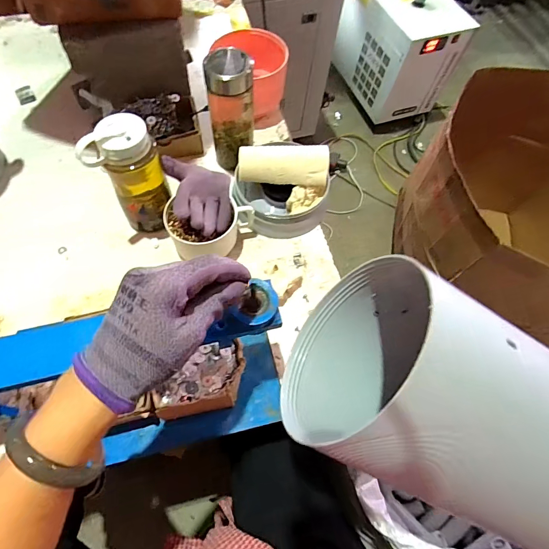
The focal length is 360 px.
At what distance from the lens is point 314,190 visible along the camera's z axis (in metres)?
0.602

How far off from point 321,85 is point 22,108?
0.989m

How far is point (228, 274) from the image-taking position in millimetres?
278

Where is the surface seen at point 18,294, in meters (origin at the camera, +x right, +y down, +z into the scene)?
(-0.396, 0.030, 0.535)

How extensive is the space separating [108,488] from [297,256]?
0.877 metres

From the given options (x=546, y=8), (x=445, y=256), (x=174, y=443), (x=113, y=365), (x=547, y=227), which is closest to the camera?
(x=113, y=365)

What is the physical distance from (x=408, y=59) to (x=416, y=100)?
0.733 feet

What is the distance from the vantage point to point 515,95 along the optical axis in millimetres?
1349

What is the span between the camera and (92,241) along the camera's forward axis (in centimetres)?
58.6

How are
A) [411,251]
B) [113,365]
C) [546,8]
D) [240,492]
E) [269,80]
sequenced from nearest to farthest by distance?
[113,365] → [240,492] → [269,80] → [411,251] → [546,8]

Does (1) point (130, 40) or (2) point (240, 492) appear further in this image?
(2) point (240, 492)

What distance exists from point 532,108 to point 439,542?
1391mm

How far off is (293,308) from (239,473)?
0.289 metres

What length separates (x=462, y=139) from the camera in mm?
1691

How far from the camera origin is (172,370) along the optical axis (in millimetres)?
257

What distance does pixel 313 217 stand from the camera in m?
0.621

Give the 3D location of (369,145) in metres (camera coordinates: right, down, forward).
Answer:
(0.422, -0.587, 1.631)

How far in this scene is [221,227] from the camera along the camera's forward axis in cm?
54.5

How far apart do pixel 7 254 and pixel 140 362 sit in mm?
484

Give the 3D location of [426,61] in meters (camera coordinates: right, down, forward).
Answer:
(0.586, -0.832, 1.407)

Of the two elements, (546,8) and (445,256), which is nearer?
(445,256)

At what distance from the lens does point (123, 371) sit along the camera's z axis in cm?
23.6

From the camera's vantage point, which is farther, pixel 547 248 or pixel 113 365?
pixel 547 248
